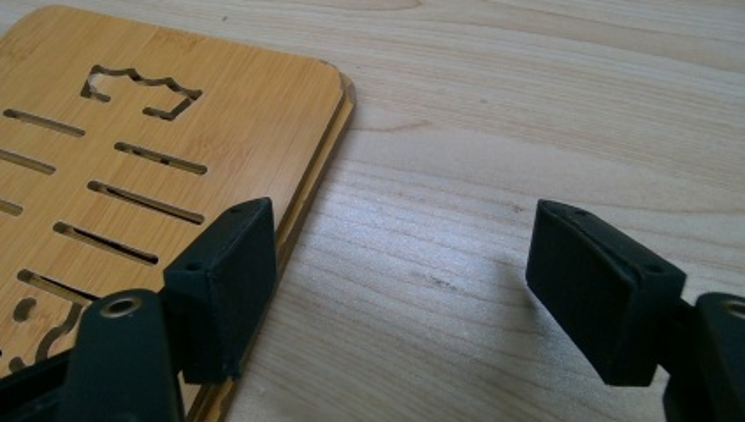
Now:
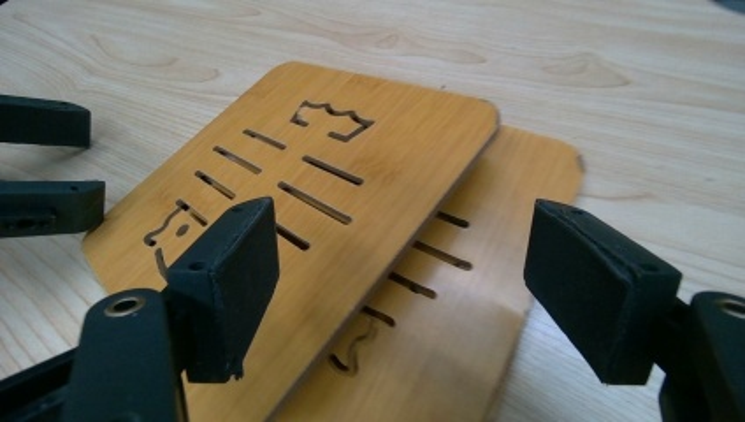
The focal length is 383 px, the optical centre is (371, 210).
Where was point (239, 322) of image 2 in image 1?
on the gripper
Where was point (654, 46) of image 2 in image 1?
out of view
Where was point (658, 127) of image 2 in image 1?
[443, 49]
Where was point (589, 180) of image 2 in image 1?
[368, 111]
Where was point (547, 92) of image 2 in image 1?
[337, 18]
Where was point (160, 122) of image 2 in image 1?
out of view
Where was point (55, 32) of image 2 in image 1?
out of view
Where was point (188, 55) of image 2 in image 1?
out of view
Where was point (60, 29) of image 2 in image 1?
out of view
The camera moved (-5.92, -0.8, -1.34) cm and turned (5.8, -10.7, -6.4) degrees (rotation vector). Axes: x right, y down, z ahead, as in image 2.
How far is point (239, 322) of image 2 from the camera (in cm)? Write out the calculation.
Same point in image 1: it moves with the camera, so can't triangulate
Depth by eye ≈ 7.5 cm
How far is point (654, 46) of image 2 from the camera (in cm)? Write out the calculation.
Same point in image 1: out of view, so can't triangulate
Depth by eye ≈ 18.5 cm
